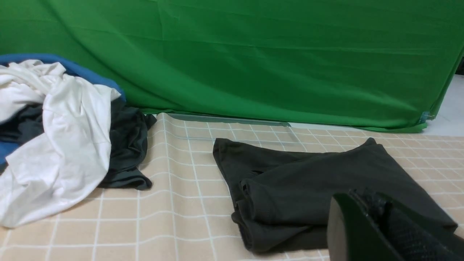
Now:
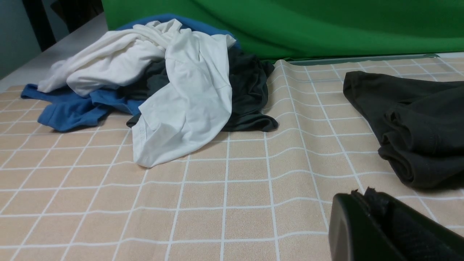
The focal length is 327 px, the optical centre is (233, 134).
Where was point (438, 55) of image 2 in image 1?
[289, 124]
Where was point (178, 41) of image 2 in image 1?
[59, 91]
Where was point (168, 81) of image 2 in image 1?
[43, 131]
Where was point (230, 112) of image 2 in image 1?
[106, 170]
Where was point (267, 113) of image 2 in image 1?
[144, 169]
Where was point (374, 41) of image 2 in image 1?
[243, 107]
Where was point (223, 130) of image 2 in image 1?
[98, 187]
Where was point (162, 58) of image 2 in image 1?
[39, 104]
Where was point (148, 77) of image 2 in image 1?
[21, 121]
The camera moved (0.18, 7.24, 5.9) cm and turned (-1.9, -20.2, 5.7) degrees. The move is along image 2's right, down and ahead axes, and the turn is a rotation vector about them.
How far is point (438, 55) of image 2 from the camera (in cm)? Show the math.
Same point in image 1: (289, 124)
Lens distortion: small
Without the rotation = (289, 124) rotated by (1.9, 20.2, -5.7) degrees = (419, 98)
Shift in y = 98 − 55 = 43 px
Pixels from centre = 98 − 134 = -36 px
Depth = (focal length × move down − pixels from centre × move ahead) ÷ shift = (327 × 7.24 − (-36) × 5.9) ÷ 43 = (2367.48 − (-212.4)) ÷ 43 = 2579.88 ÷ 43 = 60.0 cm
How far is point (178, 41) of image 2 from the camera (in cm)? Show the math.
Same point in image 1: (59, 91)
Lens distortion: small
Without the rotation = (59, 91) rotated by (1.9, 20.2, -5.7) degrees = (184, 96)
Shift in y = 96 − 41 = 55 px
Pixels from centre = 96 − 134 = -38 px
Depth = (focal length × move down − pixels from centre × move ahead) ÷ shift = (327 × 7.24 − (-38) × 5.9) ÷ 55 = (2367.48 − (-224.2)) ÷ 55 = 2591.68 ÷ 55 = 47.1 cm
